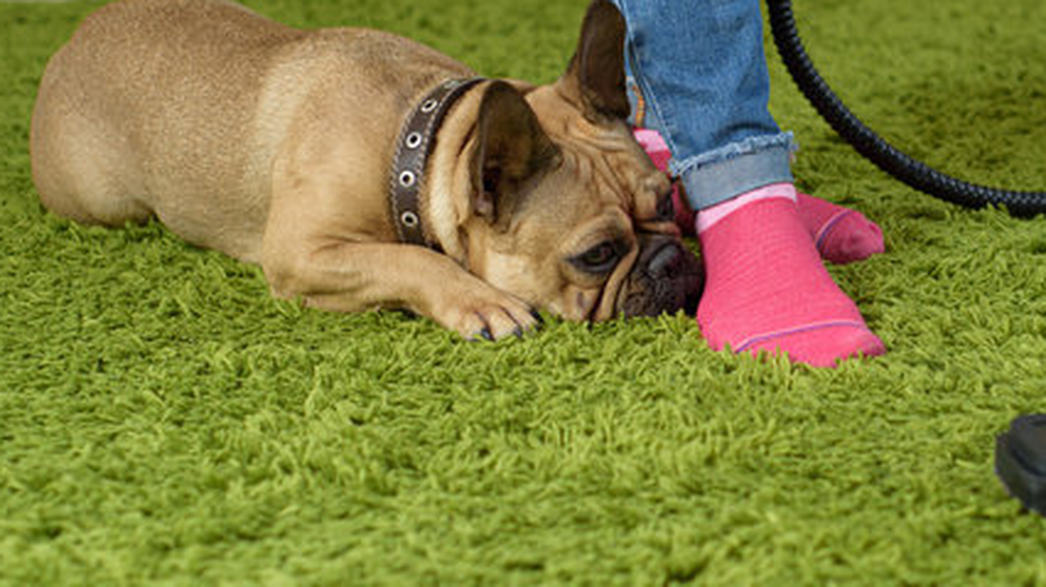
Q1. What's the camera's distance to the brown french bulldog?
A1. It's about 1.88 meters away.

